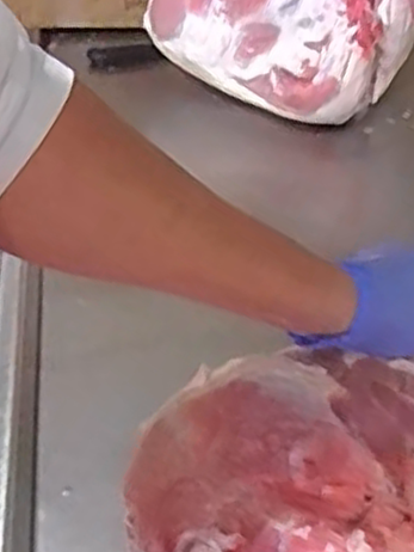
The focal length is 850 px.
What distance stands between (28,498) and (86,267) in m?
0.273

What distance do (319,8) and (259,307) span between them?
615mm

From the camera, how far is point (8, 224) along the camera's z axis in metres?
0.444

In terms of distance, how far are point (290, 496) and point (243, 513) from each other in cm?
2.7

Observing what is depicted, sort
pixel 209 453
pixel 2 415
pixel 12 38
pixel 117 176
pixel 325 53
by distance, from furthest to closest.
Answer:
pixel 325 53, pixel 2 415, pixel 209 453, pixel 117 176, pixel 12 38

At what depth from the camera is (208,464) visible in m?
0.494

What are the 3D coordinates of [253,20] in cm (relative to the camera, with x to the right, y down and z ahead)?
(5.7, -31.0, 101.3)

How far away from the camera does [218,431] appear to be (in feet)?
1.667

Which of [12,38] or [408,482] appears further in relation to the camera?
[408,482]

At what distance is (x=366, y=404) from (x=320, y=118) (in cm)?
58.5

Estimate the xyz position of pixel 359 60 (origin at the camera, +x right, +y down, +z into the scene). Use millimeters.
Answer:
(184, -259, 1001)

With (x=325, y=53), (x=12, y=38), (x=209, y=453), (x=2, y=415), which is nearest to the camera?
(x=12, y=38)

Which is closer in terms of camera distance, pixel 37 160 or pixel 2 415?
pixel 37 160

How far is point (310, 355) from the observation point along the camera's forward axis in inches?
21.82

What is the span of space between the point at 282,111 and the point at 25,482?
0.567m

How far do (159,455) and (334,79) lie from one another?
2.054 ft

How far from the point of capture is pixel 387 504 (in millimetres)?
460

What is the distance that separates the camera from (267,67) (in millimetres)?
1026

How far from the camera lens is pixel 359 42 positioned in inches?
39.12

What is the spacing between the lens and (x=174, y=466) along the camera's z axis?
501 millimetres

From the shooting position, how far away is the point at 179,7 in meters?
1.047

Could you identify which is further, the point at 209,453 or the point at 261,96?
the point at 261,96

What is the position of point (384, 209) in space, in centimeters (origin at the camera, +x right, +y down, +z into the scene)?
(21.7, -8.1, 102.8)
